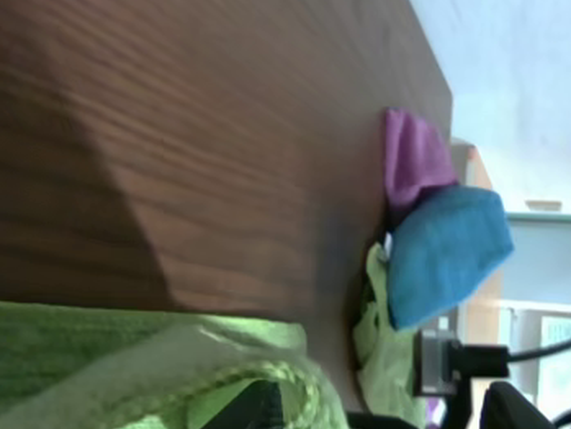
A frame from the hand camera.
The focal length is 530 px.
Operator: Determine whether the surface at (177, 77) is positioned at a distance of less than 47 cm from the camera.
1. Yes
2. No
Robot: 1.
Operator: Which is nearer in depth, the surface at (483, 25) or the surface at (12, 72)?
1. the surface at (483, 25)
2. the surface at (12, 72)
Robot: 2.
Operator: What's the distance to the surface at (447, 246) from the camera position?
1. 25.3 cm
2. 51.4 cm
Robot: 2.
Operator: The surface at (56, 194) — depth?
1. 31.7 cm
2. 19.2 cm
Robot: 2.
